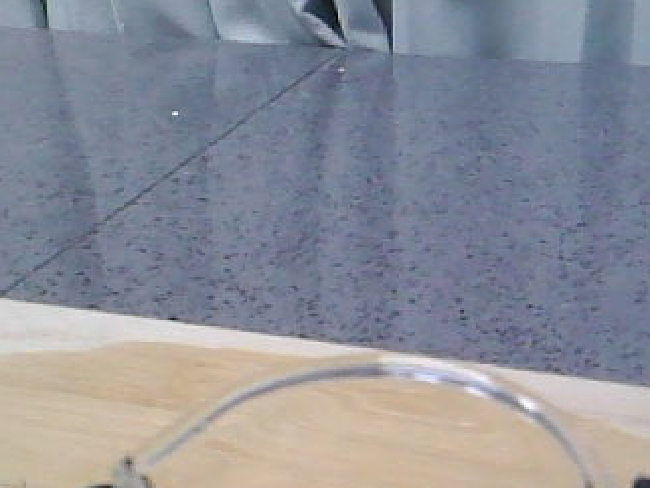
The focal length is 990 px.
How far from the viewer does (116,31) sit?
62.9 centimetres

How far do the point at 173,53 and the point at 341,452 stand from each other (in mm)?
485

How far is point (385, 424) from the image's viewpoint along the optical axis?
12.1cm

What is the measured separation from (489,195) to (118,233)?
135 millimetres

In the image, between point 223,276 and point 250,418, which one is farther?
point 223,276

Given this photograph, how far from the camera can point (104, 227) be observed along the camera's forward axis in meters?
0.361

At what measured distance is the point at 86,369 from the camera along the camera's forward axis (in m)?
0.236

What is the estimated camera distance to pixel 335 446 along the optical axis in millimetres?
124

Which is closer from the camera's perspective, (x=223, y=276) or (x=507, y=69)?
(x=223, y=276)

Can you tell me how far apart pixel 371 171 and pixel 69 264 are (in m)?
0.127

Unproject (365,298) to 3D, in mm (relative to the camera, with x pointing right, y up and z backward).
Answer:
(12, -17, -299)

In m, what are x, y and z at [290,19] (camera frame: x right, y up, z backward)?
(-0.019, 0.130, -0.583)

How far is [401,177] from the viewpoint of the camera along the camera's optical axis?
391 millimetres

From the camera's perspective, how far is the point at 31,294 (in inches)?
12.40

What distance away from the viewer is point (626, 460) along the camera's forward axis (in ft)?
0.628

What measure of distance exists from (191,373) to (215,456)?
0.115m

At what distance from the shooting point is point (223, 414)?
0.379ft

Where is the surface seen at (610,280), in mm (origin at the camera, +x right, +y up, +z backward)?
(88, -11, -300)

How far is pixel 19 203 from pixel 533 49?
11.81 inches

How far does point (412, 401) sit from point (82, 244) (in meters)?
0.249

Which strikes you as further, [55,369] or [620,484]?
[55,369]

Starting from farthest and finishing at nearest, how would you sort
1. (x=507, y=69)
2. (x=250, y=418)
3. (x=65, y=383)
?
(x=507, y=69)
(x=65, y=383)
(x=250, y=418)

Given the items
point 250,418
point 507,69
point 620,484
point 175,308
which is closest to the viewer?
point 250,418
